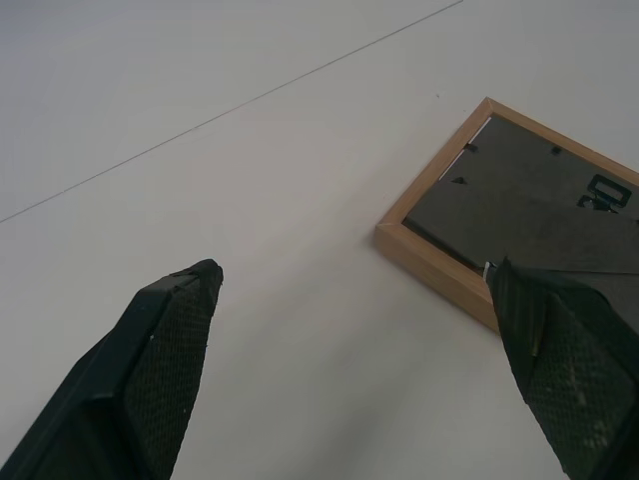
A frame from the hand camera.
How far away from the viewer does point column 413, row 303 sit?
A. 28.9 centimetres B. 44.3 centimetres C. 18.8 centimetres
C.
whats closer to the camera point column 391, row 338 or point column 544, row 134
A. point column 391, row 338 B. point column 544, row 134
A.
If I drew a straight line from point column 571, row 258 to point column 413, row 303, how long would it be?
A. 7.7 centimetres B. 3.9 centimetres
A.
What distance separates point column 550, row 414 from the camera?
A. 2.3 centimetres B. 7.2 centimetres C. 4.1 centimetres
B.
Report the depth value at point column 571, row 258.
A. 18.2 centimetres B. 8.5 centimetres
A.
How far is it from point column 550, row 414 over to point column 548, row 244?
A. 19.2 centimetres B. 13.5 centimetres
B.
